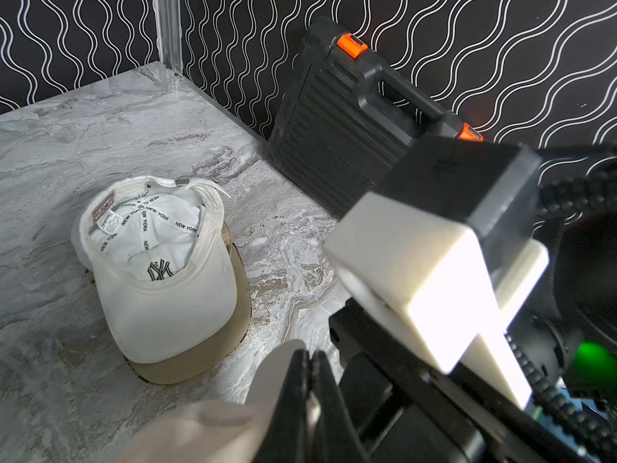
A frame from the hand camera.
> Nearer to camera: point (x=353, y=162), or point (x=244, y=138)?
Point (x=353, y=162).
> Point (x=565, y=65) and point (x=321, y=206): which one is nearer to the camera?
Point (x=565, y=65).
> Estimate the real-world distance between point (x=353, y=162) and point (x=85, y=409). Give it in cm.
48.6 cm.
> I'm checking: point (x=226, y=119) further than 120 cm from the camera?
No.
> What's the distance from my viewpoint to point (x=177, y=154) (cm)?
51.2 cm.
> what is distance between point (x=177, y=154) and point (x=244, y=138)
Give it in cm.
15.2 cm.
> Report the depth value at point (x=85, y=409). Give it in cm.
31.5 cm.
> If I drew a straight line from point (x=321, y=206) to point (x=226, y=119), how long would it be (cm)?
29.6 cm.
